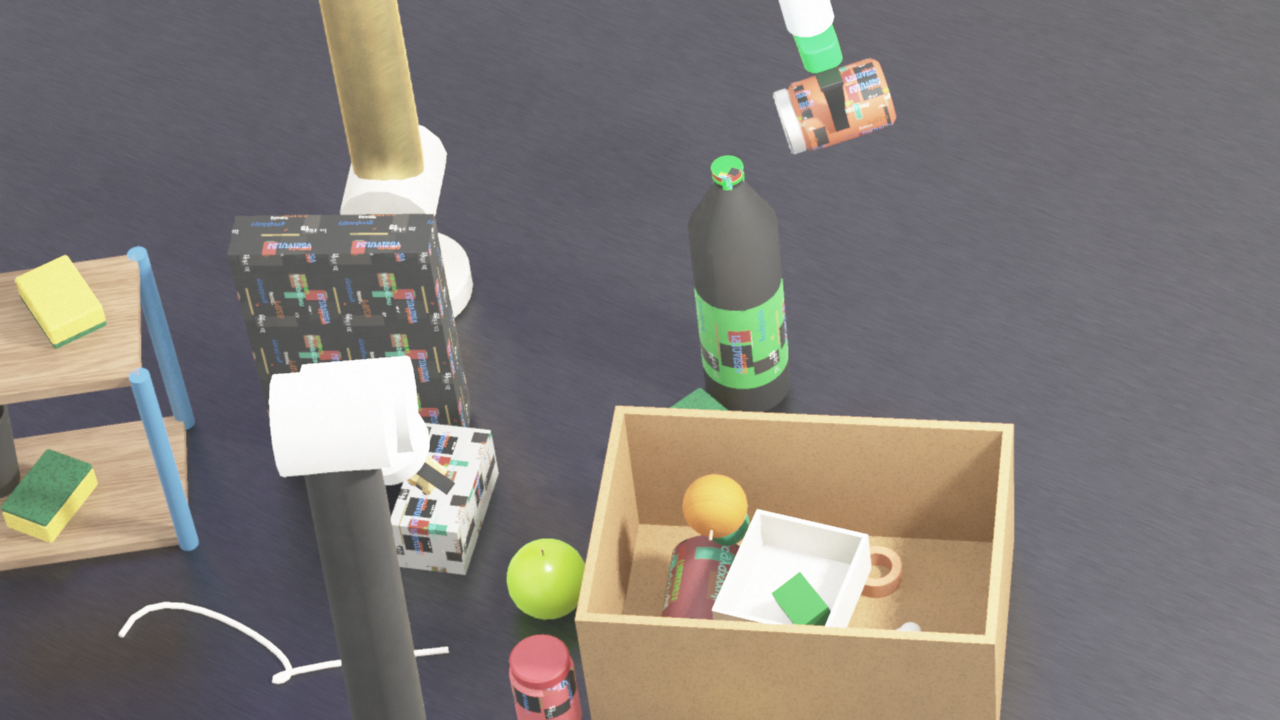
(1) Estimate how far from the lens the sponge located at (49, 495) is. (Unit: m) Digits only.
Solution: 3.32
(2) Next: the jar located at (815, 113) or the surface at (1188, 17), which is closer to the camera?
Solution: jar located at (815, 113)
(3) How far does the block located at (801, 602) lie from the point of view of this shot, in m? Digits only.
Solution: 3.04
